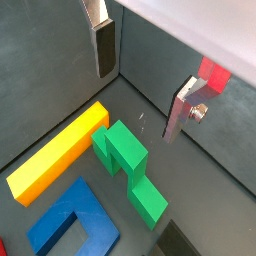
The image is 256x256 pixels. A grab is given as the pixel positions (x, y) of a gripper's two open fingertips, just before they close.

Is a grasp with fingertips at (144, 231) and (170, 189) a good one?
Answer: No

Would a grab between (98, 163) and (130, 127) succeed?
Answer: Yes

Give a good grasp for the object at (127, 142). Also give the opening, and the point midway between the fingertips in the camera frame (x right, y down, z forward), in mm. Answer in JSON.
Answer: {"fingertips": [[119, 196], [136, 132]], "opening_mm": 87, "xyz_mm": [6, 38, 243]}

